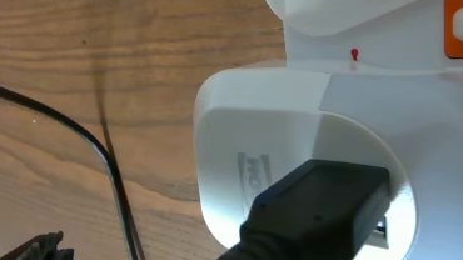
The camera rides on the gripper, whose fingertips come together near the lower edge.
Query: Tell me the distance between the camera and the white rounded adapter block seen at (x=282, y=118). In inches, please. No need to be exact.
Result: 3
